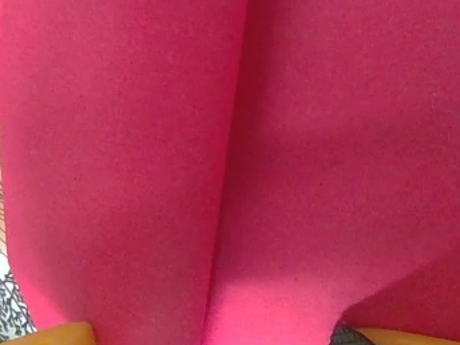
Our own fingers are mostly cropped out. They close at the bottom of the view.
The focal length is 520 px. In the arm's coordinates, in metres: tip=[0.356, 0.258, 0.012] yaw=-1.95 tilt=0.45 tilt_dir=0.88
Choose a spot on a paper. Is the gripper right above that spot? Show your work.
Paper: pixel (392, 2)
Going straight down, the gripper lands at: (237, 331)
Offset right in the picture ≈ 0.023 m
Offset up in the picture ≈ 0.060 m
Picture right, in the arm's axes = (cos(yaw), sin(yaw)) = (cos(-1.95), sin(-1.95)) = (-0.370, -0.929)
Picture up, in the arm's axes = (-sin(yaw), cos(yaw)) = (0.929, -0.370)
Move = offset right · picture right + offset up · picture up = 0.023 · (-0.370, -0.929) + 0.060 · (0.929, -0.370) = (0.047, -0.044) m
Target = tip + move = (0.356, 0.258) + (0.047, -0.044) = (0.403, 0.214) m
Distance to move = √(0.047² + (-0.044)²) = 0.064 m
Lined up (within 0.02 m)? 0.064 ≥ 0.02, so no
